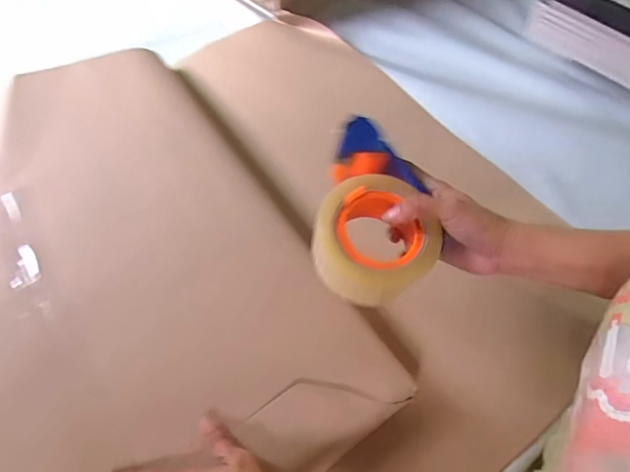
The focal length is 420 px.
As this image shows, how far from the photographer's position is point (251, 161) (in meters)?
0.598

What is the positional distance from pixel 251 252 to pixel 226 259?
0.100ft

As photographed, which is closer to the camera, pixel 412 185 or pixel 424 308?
pixel 412 185

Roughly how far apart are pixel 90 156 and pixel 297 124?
0.992ft

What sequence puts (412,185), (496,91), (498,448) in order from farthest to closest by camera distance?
1. (496,91)
2. (498,448)
3. (412,185)

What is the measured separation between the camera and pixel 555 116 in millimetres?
659

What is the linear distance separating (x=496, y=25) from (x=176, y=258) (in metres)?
0.742

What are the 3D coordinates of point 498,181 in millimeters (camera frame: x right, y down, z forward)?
(270, -80, 612)

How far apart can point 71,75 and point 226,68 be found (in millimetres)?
238

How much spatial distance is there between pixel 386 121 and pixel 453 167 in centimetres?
12.7

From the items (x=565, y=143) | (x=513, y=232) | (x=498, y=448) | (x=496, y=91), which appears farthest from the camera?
(x=496, y=91)

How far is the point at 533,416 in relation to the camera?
0.440 meters

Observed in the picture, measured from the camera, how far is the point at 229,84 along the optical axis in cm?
71.2

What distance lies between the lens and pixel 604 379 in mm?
237

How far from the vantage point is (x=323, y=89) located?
27.18 inches

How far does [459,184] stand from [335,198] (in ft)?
1.146

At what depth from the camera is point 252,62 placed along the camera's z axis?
2.399ft

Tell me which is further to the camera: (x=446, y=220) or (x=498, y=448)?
(x=498, y=448)

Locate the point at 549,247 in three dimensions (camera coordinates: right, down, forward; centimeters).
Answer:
(18.9, 0.9, 33.6)

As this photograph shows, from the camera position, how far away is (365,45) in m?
0.765

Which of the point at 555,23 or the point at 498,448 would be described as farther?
the point at 555,23

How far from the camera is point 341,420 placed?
1.296 feet

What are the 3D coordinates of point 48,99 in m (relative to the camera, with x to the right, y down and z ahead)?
(-0.374, -0.192, 0.588)
